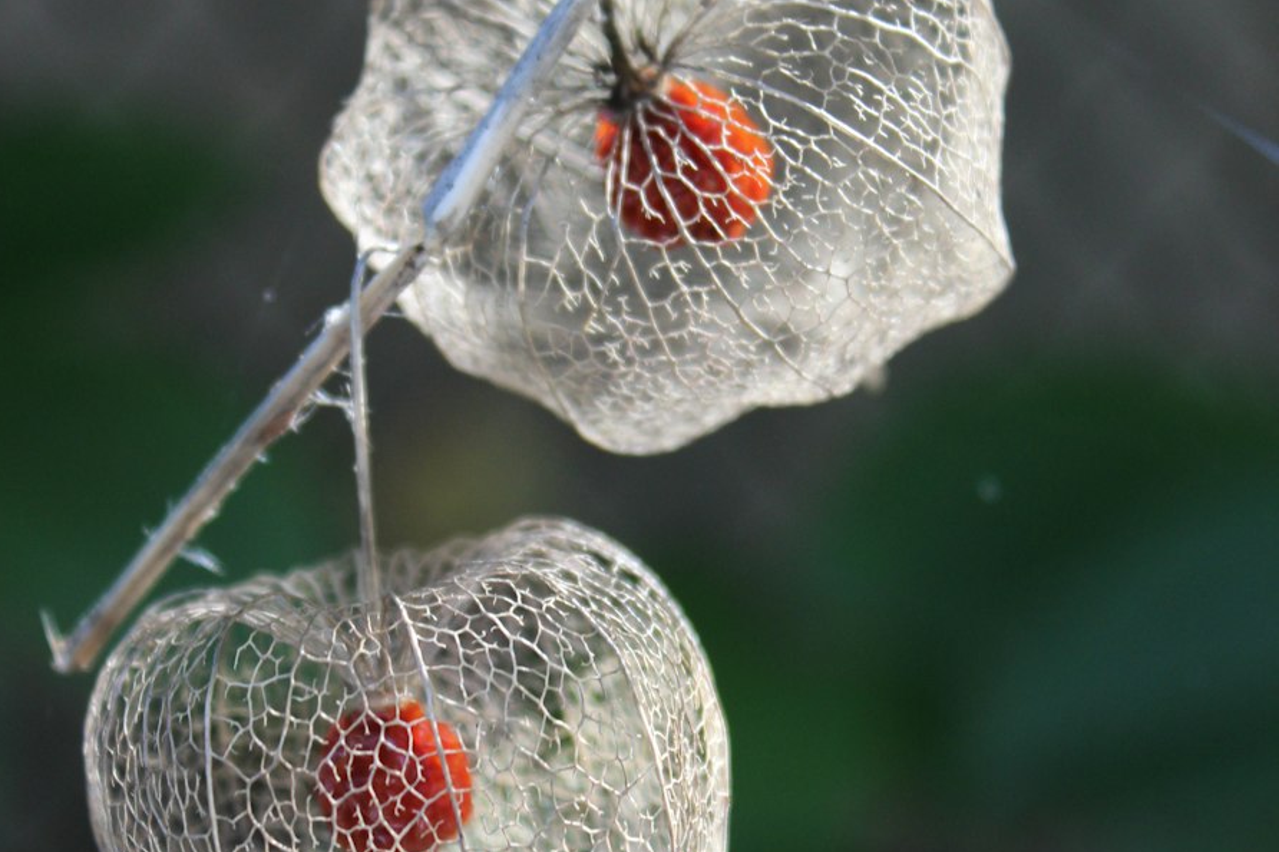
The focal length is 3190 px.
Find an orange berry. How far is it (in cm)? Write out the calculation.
Position in the image: (684, 164)
Opposite edges: (598, 134), (770, 191)
Apparent size = √((770 − 598)² + (191 − 134)²) = 181 px
Physical size ≈ 1.2 cm
Distance = focal length × physical size / apparent size = 3190 × 1.2 / 181 = 21.1 cm
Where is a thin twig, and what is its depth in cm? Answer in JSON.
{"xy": [442, 195], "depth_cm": 19.0}
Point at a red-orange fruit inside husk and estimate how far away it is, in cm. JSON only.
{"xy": [395, 788], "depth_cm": 21.2}
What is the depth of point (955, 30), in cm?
22.4
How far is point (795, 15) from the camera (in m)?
0.227
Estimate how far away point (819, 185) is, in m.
0.221
